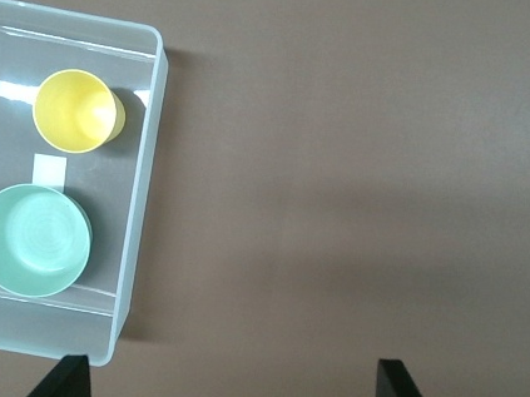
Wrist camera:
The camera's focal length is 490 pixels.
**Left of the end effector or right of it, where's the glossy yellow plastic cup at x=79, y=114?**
left

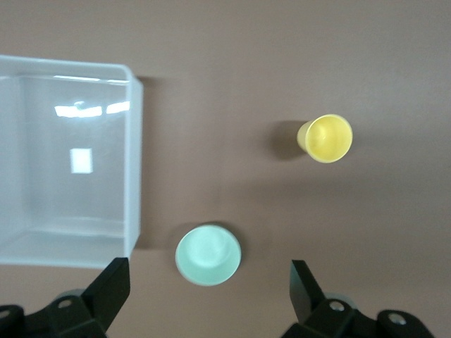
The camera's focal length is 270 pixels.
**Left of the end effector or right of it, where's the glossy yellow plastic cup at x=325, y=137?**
right

